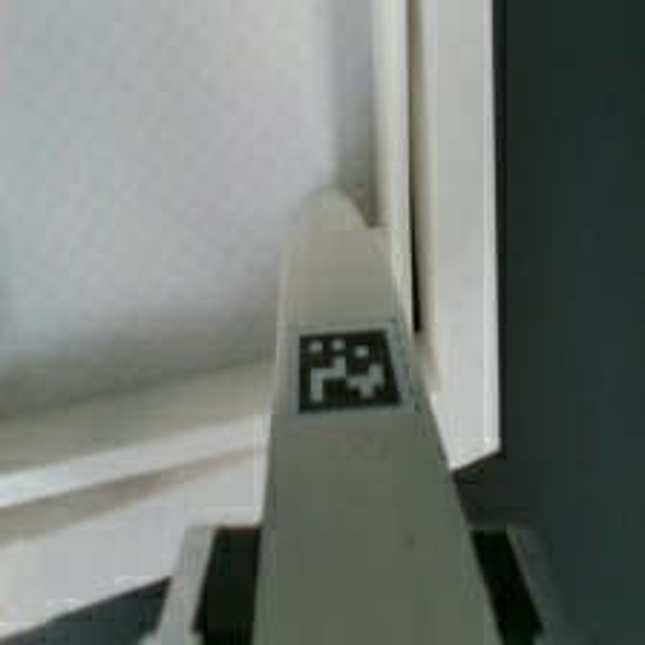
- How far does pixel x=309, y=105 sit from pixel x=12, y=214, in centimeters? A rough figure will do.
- 11 centimeters.
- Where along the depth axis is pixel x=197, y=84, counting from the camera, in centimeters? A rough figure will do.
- 16 centimeters.
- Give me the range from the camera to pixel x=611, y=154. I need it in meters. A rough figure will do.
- 0.18 meters.
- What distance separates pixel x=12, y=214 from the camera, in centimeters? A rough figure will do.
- 16 centimeters.
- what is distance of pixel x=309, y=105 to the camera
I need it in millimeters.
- 163 millimeters.
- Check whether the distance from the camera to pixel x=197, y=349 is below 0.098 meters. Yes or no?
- No.
